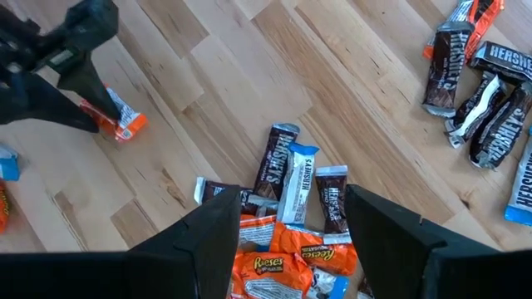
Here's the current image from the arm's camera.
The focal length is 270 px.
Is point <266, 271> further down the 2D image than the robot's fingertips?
Yes.
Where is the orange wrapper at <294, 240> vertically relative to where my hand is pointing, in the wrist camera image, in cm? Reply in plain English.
Should be 11.4 cm down.
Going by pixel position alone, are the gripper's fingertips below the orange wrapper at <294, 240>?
No.
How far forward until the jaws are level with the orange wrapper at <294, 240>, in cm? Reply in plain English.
Roughly 11.4 cm ahead of the tips.
